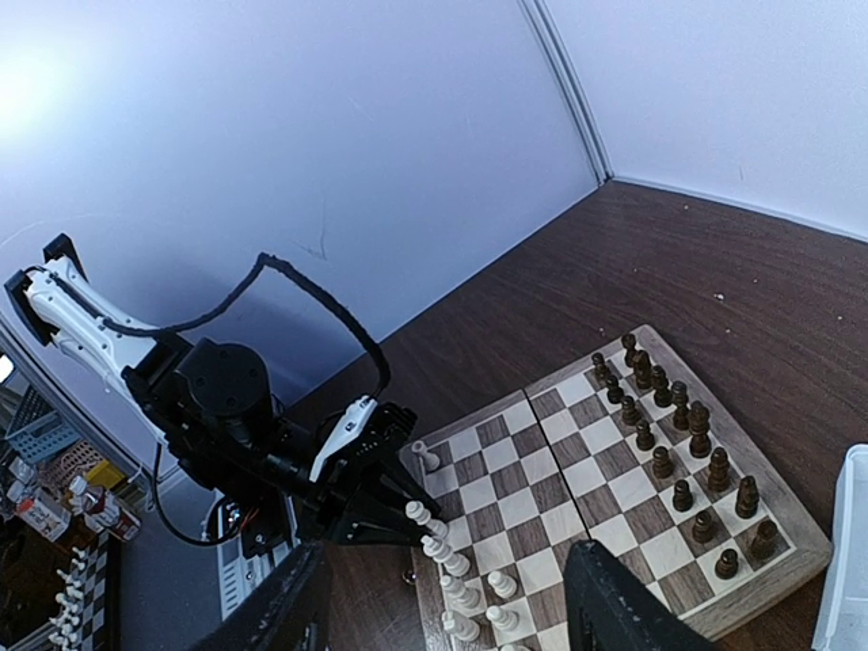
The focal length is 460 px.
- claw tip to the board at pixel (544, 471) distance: 29.3 cm
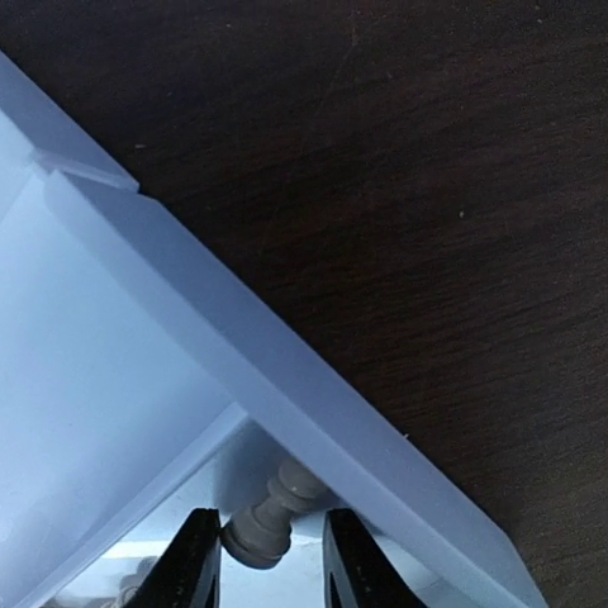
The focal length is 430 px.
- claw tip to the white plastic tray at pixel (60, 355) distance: 6.9 cm
